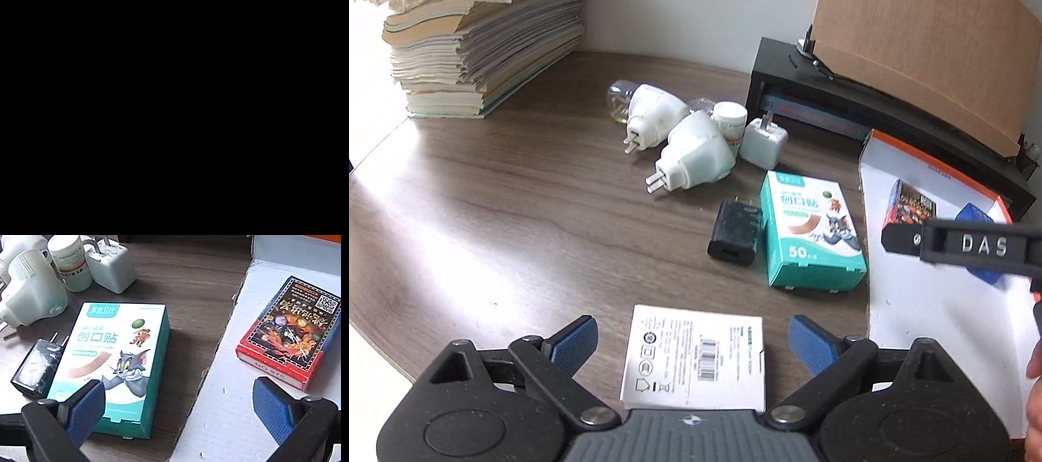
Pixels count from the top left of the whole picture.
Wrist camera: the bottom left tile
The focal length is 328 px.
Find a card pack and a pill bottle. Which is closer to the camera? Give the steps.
Card pack: pixel (293, 334), depth ≈ 22.9 cm
Pill bottle: pixel (69, 261), depth ≈ 29.0 cm
Compare the depths: 22.9 < 29.0
Answer: card pack
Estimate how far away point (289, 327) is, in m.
0.234
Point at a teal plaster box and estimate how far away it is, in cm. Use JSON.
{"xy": [111, 365], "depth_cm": 21.7}
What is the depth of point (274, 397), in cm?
10.8
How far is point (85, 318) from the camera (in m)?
0.251
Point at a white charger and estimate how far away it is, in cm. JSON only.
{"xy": [111, 266], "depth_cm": 28.4}
